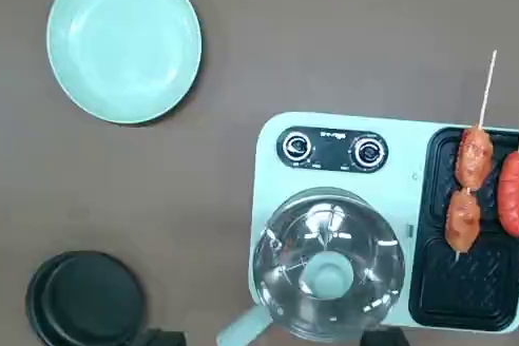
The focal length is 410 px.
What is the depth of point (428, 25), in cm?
52.7
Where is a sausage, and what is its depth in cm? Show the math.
Location: (515, 167)
Opposite edges: (510, 234), (513, 153)
Apparent size = sqrt((513 - 510)^2 + (234 - 153)^2) = 81 px
Physical size: about 9.8 cm
Distance from the camera = focal length * physical size / apparent size = 410 * 9.8 / 81 = 49.6 cm
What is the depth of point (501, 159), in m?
0.492
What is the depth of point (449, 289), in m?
0.516
